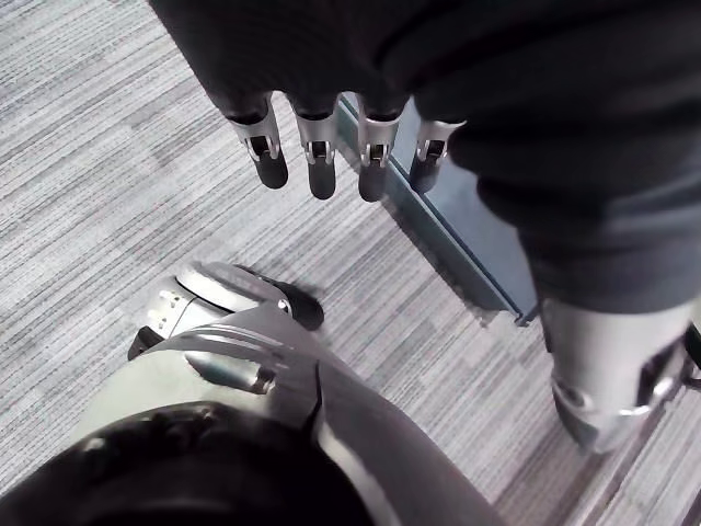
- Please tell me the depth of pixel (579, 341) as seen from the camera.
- About 0.090 m.
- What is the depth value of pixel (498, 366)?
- Close to 0.691 m.
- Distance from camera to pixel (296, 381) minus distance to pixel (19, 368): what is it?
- Estimated -0.363 m.
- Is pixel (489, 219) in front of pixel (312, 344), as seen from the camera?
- no
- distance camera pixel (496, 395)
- Close to 0.684 m.
